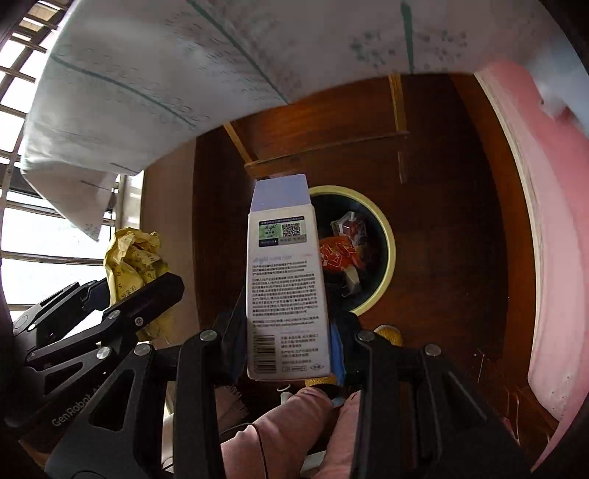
### Answer this for the image: the white box at (285, 273) closer to the camera than the wooden floor at (441, 184)? Yes or no?
Yes

### Checking: how far is point (343, 335) from my camera right now (metres)?
0.081

### Distance from camera to point (312, 359): does it exceed 0.2 metres? Yes or no?
No

### In this image, is point (287, 362) over 0.2 metres away from the camera? Yes or no?
No

### When you look at this picture and think about how far things are from the camera, which would you say is nearer, point (126, 117) or point (163, 181)?
point (126, 117)

### Is point (219, 95) in front of point (235, 230), as seen from the camera? Yes or no?
Yes

